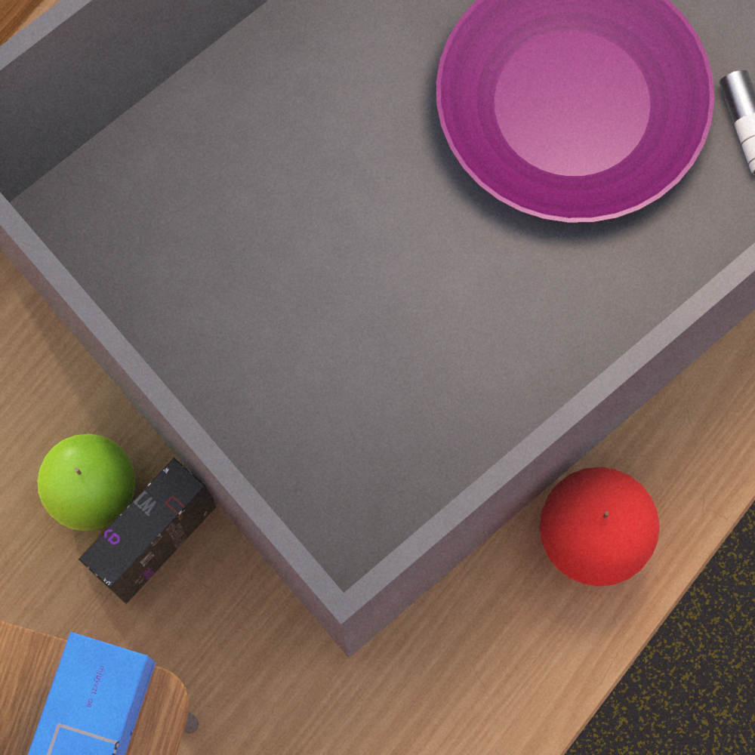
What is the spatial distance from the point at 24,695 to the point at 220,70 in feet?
1.549

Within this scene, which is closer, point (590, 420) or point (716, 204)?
point (590, 420)

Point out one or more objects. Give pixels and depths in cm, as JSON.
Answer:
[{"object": "box", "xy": [149, 531], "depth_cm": 115.9}]

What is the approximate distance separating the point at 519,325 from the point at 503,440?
8.0 centimetres

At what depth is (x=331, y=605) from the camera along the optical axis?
1046 mm

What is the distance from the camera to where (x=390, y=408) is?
49.07 inches

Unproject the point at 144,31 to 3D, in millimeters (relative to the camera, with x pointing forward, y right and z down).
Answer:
(1225, -152, -226)

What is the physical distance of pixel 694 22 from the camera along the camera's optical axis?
131.5 cm

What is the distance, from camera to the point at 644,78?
130.0 cm

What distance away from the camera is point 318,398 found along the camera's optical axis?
124.9cm

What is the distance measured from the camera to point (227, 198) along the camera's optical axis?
1.285m

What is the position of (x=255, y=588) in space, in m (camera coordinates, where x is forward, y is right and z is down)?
(1.220, -0.079, 0.137)

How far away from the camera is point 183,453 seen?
3.825 ft

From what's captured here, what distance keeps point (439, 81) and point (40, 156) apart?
0.901 ft

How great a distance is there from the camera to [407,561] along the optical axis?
1.052 meters

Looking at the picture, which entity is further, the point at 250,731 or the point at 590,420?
the point at 250,731

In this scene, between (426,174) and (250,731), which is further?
(426,174)

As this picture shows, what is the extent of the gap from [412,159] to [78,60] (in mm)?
242
